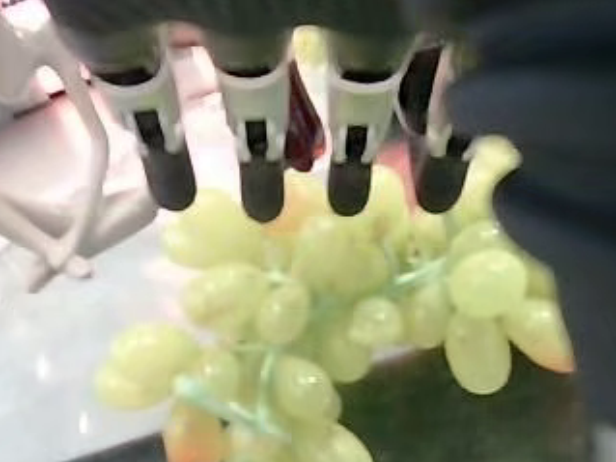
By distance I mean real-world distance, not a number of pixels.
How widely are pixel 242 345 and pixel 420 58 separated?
0.311 ft

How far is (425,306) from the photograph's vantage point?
18.3 cm

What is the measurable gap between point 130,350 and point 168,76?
5.42 inches

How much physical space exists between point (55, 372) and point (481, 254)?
0.758 ft

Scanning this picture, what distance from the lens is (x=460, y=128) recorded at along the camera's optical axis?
70 mm

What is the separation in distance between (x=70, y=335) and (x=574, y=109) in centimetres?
33.0

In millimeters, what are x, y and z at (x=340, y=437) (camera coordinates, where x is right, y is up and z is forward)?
(9, -59, 165)

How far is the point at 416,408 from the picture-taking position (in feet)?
0.653

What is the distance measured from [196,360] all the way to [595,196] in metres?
0.157

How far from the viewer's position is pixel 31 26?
388mm

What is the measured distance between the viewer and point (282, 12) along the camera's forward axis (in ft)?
0.294

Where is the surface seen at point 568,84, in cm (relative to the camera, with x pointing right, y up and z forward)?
(2.1, 1.2, 5.3)

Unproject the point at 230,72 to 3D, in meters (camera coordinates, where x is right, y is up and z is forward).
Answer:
(-0.015, 0.029, 0.122)

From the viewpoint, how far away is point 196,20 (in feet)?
0.300

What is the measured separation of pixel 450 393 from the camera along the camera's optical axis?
0.657ft

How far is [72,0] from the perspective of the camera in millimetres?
85

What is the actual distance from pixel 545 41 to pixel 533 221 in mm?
15

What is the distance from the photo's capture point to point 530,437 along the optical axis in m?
0.177
